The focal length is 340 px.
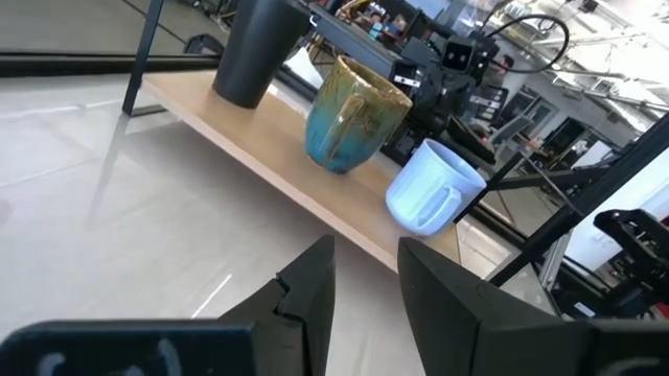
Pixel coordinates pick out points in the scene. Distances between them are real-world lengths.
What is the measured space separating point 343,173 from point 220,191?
6.03 inches

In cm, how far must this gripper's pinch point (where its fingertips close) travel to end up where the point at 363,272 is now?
26.6

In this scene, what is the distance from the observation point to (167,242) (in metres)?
0.260

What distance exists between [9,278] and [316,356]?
215mm

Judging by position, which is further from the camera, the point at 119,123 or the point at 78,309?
the point at 119,123

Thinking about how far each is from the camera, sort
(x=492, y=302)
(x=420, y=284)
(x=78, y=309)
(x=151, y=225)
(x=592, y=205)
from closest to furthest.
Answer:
(x=492, y=302) < (x=420, y=284) < (x=78, y=309) < (x=151, y=225) < (x=592, y=205)

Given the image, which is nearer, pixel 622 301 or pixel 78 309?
pixel 78 309

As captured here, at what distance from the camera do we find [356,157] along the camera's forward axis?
0.400 meters

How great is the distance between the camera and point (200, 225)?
0.948 ft

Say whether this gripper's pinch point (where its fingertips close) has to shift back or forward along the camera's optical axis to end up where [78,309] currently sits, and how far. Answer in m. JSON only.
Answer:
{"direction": "forward", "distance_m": 0.085}

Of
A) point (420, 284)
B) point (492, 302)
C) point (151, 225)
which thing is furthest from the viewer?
point (151, 225)

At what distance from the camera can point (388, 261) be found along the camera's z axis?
1.093ft

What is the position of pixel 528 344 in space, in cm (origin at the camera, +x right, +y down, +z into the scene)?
(2.6, 2.1, 4.5)

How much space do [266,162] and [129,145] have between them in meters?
0.127

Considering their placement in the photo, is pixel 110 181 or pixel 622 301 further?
pixel 622 301

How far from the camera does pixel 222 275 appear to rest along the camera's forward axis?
0.262 metres

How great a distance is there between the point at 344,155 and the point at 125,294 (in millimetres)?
254

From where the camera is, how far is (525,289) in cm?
55.6

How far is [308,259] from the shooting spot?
0.279 ft

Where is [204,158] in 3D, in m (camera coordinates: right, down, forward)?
(-0.143, -0.035, 0.363)

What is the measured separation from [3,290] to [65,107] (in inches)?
7.68

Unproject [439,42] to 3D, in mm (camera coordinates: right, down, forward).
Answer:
(166, -243, 549)

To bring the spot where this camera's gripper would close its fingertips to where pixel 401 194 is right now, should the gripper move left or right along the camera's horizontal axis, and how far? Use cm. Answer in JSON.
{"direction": "right", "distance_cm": 6.2}

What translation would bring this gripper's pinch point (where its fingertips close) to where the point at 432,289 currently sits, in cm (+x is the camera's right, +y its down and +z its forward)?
(1.1, 0.3, -3.3)

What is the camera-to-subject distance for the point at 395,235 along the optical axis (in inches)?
14.56

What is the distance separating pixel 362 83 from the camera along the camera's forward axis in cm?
33.6

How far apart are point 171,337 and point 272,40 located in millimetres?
414
